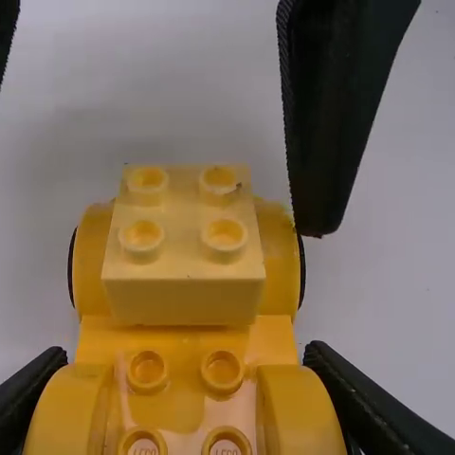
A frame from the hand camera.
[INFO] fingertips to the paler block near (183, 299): 26 mm
